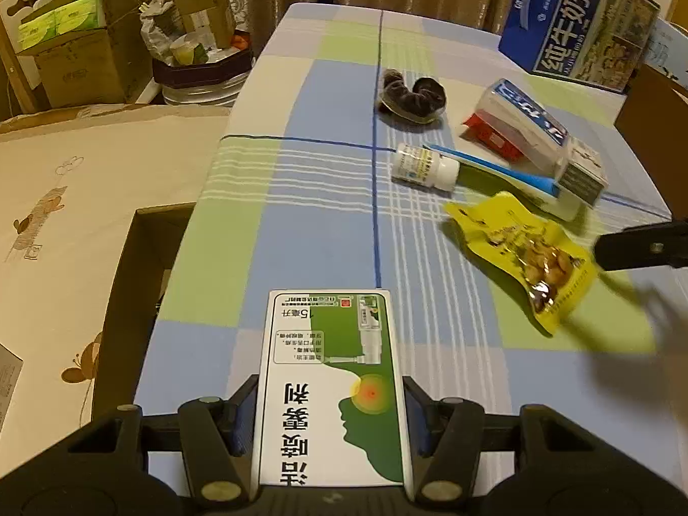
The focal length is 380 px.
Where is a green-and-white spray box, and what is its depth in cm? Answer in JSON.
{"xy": [332, 386], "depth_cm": 13.5}
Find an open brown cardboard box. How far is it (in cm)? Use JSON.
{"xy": [140, 295], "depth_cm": 41.0}
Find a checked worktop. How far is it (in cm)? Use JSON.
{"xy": [261, 234], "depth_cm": 23.0}
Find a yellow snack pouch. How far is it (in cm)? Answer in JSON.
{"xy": [524, 254], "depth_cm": 21.7}
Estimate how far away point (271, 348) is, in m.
0.14
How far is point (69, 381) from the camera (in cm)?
42.4
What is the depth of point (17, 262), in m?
0.52
